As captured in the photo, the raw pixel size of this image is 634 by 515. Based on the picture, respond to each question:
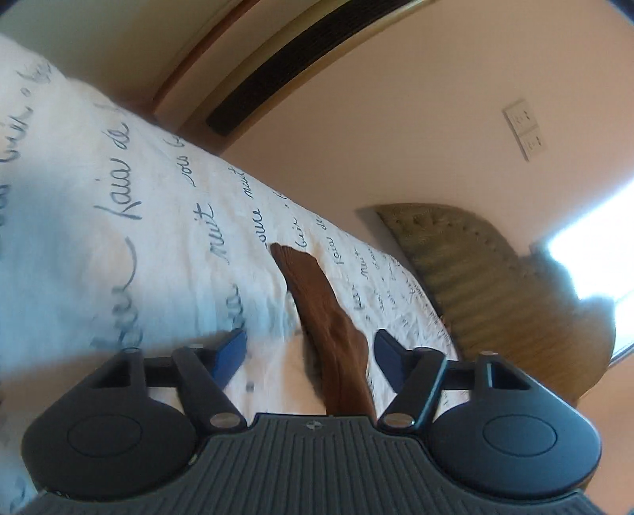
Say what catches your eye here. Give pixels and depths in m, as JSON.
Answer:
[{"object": "cream wall", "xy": [396, 138], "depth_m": 0.693}]

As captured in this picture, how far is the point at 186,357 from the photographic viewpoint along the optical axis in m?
0.09

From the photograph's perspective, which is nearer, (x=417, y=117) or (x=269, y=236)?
(x=269, y=236)

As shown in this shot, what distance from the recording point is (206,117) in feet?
1.83

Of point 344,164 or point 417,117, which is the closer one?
point 417,117

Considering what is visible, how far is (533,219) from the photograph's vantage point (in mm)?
720

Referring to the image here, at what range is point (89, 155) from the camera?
11.2 cm

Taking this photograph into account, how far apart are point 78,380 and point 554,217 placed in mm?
1081

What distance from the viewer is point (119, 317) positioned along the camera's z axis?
0.354 feet

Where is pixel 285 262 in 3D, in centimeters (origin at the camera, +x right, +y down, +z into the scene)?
(-2.2, -0.3, 24.0)

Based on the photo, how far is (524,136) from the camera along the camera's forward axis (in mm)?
612

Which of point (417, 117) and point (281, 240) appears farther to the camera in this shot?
point (417, 117)

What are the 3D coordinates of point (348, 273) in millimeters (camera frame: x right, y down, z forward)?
(44, 8, 355)

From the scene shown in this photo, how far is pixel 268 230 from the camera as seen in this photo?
250 millimetres

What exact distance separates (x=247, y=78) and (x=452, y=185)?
0.59 metres

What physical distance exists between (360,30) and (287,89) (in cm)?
19.3

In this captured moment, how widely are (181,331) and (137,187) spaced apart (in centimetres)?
8.1

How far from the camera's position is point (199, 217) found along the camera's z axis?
177 mm
